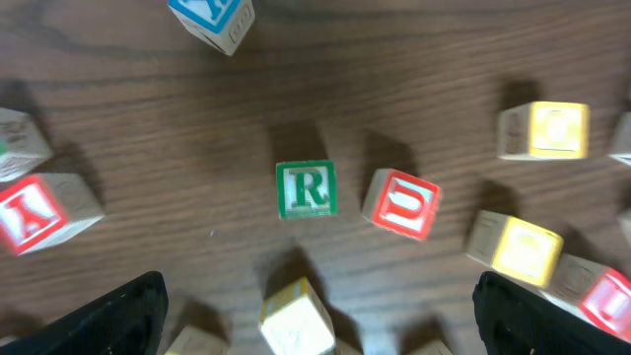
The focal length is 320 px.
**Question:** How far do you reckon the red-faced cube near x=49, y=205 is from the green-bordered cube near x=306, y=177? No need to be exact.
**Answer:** 13 cm

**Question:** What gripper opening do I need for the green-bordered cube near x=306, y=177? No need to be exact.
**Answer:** 3 cm

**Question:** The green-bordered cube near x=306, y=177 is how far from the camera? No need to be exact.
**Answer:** 16 cm

